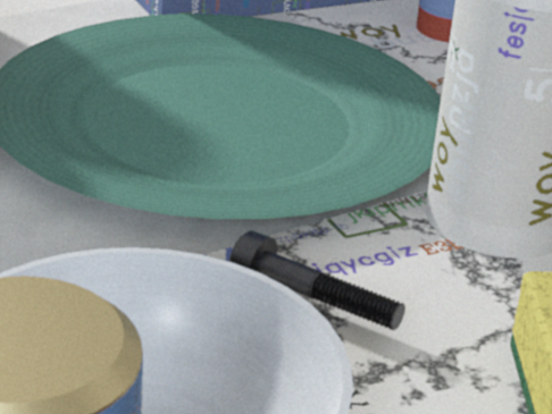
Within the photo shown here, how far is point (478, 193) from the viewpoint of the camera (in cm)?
55.7

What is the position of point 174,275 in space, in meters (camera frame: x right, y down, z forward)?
(-0.037, 0.025, 0.466)

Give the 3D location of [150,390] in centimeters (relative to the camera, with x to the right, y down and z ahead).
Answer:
(-4.5, 6.5, 46.0)

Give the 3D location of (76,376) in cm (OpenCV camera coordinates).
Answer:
(-4.0, 3.4, 25.9)

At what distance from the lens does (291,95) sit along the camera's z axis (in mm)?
685

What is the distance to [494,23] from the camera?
0.52m

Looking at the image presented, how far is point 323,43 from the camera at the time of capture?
0.73 meters

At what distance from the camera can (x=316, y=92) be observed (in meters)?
0.69

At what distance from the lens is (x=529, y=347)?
47.6cm

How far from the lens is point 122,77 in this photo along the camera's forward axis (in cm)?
69.0

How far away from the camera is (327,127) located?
0.66 meters

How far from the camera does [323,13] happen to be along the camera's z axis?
0.80 metres
